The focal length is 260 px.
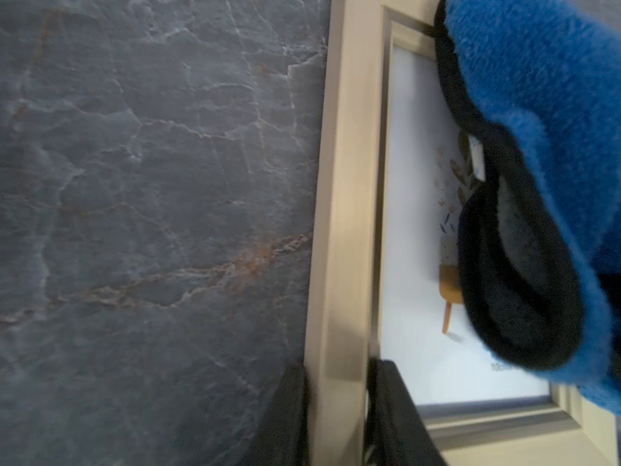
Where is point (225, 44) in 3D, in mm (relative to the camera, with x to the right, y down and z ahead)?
(-33, -69, 104)

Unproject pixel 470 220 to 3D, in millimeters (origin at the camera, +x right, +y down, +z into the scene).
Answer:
(65, -5, 102)

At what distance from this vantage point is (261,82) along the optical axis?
106 millimetres

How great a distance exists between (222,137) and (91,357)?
80mm

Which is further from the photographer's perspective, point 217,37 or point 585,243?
point 217,37

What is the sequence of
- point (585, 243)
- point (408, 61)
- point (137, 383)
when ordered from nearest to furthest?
1. point (585, 243)
2. point (137, 383)
3. point (408, 61)

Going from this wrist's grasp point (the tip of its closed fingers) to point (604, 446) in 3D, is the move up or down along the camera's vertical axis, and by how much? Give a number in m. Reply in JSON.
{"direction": "down", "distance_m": 0.055}

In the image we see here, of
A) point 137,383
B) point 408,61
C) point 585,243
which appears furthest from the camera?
point 408,61

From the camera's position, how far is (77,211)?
9.0 cm

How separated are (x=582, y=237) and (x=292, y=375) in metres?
0.09

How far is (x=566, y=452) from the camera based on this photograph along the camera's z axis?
0.12 m

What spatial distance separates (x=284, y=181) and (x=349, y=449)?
0.09 metres

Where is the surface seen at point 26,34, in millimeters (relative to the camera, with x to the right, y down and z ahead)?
(-91, -60, 90)

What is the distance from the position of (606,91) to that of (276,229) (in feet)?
0.36

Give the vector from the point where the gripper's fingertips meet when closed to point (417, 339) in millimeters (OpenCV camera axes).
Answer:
(38, -7, 13)

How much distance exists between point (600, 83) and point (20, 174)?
0.17 m

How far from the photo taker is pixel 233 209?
3.93 inches

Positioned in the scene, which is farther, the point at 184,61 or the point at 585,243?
the point at 184,61

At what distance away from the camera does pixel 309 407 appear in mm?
83

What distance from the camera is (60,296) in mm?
87

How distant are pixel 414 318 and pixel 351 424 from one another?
0.155 ft

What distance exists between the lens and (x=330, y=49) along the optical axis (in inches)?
4.20

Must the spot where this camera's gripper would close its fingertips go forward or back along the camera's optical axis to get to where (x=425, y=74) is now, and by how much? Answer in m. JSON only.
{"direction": "forward", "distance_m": 0.022}

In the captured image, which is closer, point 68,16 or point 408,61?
point 68,16

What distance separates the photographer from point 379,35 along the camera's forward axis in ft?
0.34

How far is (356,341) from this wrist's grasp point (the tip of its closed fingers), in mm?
20

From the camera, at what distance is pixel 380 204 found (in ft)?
0.32
